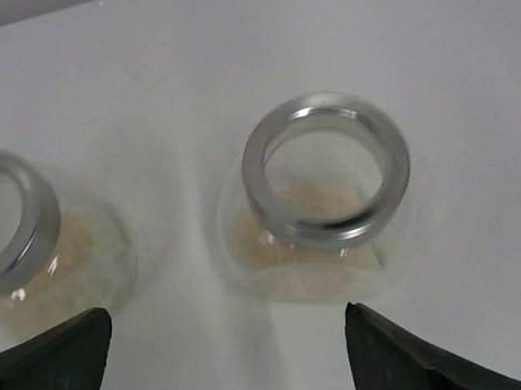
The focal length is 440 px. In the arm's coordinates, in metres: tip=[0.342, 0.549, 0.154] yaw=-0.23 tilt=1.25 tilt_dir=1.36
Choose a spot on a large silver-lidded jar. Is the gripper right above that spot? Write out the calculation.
Large silver-lidded jar: at (48, 262)
Spot straight below the gripper: (249, 363)
Gap right in the image ≈ -0.083 m
Gap up in the image ≈ 0.034 m
Image right, in the arm's axes = (cos(yaw), sin(yaw)) = (cos(-0.23), sin(-0.23)) = (0.974, -0.228)
Image up, in the arm's axes = (-sin(yaw), cos(yaw)) = (0.228, 0.974)
Move = gap right * image right + gap up * image up = -0.083 * (0.974, -0.228) + 0.034 * (0.228, 0.974) = (-0.073, 0.052) m
New position = tip + move = (0.342, 0.549) + (-0.073, 0.052) = (0.269, 0.601) m
Distance to move = sqrt((-0.073)^2 + 0.052^2) = 0.090 m
Lined up (within 0.02 m)? 0.090 >= 0.02, so no
